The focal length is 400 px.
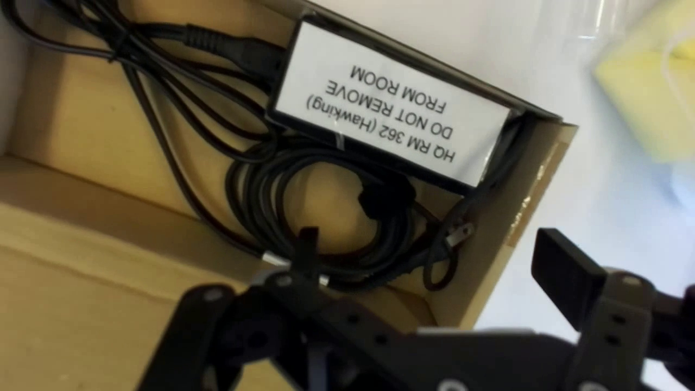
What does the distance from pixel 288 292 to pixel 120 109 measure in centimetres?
16.8

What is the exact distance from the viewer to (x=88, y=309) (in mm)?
174

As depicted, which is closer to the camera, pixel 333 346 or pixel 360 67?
pixel 333 346

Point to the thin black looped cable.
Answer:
(255, 185)

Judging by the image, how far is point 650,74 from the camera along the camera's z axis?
211 mm

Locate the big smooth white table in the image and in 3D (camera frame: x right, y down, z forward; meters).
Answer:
(516, 304), at (0.112, 0.073, 0.270)

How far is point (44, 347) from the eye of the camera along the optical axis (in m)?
0.177

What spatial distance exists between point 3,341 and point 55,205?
0.062m

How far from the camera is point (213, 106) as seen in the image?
21.4cm

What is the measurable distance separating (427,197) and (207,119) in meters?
0.129

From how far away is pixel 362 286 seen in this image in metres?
0.215

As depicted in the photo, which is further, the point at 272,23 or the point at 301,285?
the point at 272,23

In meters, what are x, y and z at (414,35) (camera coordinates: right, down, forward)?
(0.035, -0.090, 0.221)

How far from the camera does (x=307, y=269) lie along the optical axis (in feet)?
0.417

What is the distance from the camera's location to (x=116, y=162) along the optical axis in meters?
0.221

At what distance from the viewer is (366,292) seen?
219 millimetres

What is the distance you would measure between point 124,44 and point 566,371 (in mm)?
221

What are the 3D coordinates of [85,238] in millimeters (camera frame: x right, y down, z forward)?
(-114, 17, 171)

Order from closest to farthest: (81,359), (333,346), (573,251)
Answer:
1. (333,346)
2. (573,251)
3. (81,359)

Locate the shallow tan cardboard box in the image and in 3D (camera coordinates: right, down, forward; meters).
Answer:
(488, 250), at (0.069, 0.026, 0.199)
